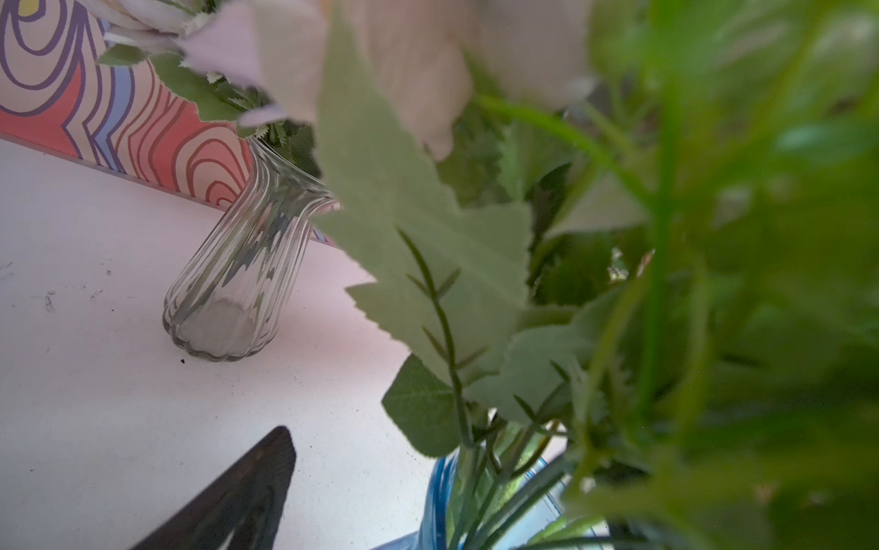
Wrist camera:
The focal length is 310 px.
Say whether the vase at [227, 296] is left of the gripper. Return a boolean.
true
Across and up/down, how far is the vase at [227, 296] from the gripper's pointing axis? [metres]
Move 0.196 m left and 0.059 m down.
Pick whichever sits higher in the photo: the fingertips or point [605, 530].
The fingertips are higher in the photo.
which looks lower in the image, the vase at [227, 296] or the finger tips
In the image, the finger tips appear lower than the vase at [227, 296].
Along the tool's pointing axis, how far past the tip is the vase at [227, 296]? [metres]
0.179 m from the fingertips.
